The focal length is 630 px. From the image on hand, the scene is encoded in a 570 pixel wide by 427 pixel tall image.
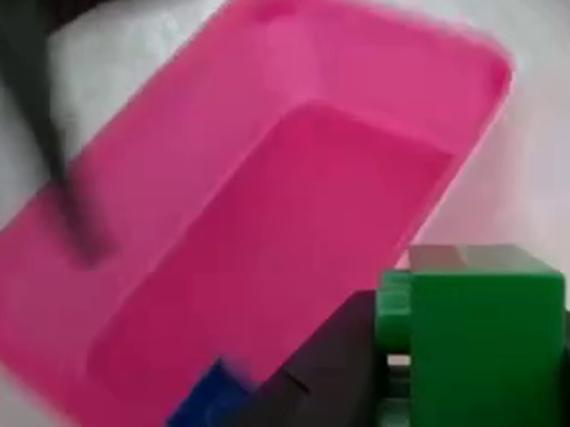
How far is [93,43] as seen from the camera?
39.9cm

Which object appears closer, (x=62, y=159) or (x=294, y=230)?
(x=62, y=159)

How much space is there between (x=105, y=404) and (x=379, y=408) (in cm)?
19.9

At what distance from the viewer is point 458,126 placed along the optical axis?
0.891 ft

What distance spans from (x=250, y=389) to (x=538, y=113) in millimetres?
149

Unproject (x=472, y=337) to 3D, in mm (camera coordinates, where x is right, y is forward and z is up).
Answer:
(24, 77, -16)

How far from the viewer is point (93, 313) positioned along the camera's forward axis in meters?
0.277

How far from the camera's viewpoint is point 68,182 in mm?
145

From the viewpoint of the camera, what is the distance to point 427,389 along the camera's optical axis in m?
0.078

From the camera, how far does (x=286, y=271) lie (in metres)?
0.275

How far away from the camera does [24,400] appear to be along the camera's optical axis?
10.87 inches

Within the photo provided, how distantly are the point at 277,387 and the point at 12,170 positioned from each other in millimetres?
319

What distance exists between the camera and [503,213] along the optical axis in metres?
0.248

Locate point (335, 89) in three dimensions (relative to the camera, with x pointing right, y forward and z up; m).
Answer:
(0.025, 0.309, 0.061)

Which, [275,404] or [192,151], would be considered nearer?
[275,404]

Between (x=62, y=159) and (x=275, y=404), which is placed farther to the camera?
(x=62, y=159)

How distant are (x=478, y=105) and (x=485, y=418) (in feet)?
0.649
